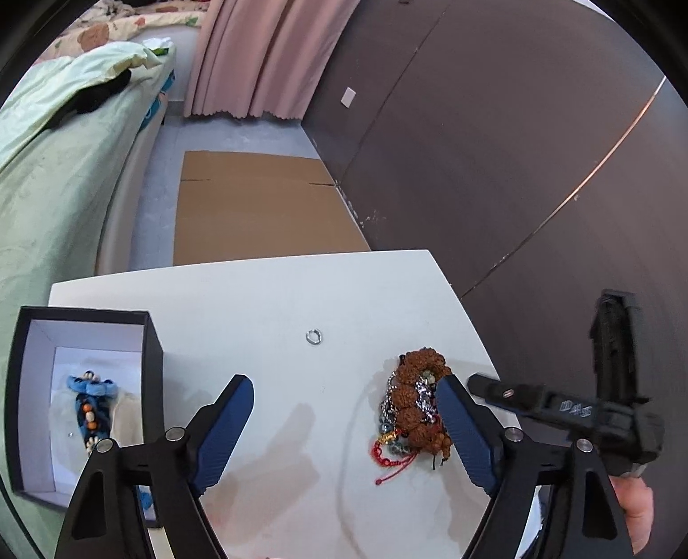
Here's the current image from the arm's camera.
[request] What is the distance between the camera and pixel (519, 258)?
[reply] ~55.7 cm
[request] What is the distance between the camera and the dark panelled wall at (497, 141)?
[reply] ~56.5 cm
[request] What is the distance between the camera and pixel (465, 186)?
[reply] ~67.2 cm
